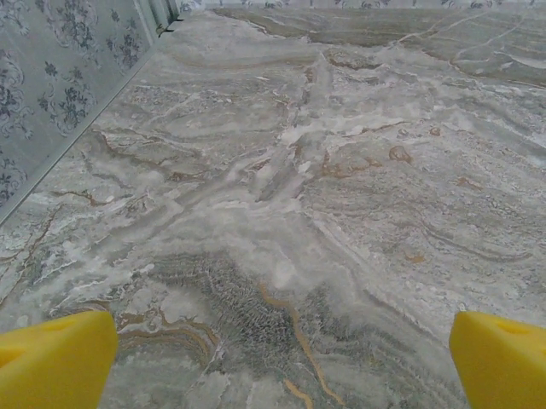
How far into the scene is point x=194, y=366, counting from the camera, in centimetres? 14.5 cm
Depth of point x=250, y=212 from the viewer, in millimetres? 195 mm
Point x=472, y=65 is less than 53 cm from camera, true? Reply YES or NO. YES
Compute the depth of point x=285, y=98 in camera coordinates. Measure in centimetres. 26.3 cm
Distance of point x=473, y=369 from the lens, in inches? 3.4 in
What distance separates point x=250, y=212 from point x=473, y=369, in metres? 0.133 m
